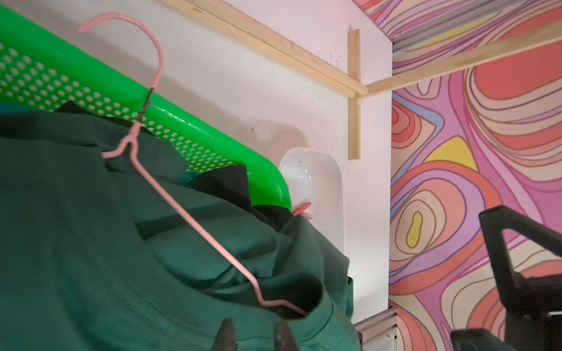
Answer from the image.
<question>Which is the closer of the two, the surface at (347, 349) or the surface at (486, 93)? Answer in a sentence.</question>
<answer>Of the surface at (486, 93) and the surface at (347, 349), the one nearer the lens is the surface at (347, 349).</answer>
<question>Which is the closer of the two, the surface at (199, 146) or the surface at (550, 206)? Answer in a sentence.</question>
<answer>Of the surface at (550, 206) and the surface at (199, 146), the one nearer the lens is the surface at (199, 146).</answer>
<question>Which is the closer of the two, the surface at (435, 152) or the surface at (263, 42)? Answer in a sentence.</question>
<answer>Of the surface at (263, 42) and the surface at (435, 152), the one nearer the lens is the surface at (263, 42).</answer>
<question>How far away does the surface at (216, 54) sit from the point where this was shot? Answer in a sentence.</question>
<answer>Along the camera's viewing axis, the surface at (216, 54) is 0.362 m out.</answer>
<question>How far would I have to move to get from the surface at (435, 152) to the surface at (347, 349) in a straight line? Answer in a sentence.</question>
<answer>From the surface at (435, 152) to the surface at (347, 349) it is 0.656 m.</answer>
